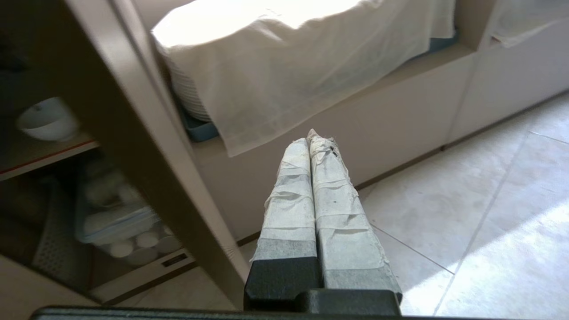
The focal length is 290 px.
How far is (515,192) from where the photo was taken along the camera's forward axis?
95.7cm

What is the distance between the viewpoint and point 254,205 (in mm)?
837

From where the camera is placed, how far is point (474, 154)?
3.588 ft

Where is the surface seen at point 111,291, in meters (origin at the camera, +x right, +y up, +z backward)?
(-0.512, -0.377, -0.822)

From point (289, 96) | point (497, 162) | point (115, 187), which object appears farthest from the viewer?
point (497, 162)

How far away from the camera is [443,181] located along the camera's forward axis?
1.039 metres

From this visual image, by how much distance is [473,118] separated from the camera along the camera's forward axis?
103.8 cm

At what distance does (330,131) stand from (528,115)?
102.3cm

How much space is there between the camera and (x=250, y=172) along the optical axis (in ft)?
2.424

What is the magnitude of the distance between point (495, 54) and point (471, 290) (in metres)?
0.689

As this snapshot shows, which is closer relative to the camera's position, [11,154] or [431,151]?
[11,154]

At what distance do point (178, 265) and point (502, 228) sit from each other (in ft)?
3.318

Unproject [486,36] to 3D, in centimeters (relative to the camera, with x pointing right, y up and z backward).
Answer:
(54.5, 34.3, -76.3)

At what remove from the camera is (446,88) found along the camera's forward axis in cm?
85.0

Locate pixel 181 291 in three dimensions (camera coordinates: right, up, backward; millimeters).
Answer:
(-328, -402, -881)

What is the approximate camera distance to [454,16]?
78.0 cm

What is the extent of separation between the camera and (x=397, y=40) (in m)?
0.711

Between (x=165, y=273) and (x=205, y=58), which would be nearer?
(x=205, y=58)

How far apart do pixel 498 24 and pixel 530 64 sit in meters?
0.297

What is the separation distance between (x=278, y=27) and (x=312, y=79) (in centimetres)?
14.6

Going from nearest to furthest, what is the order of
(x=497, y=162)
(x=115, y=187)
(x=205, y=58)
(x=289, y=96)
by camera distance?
(x=205, y=58) < (x=289, y=96) < (x=115, y=187) < (x=497, y=162)

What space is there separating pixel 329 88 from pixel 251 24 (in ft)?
0.794
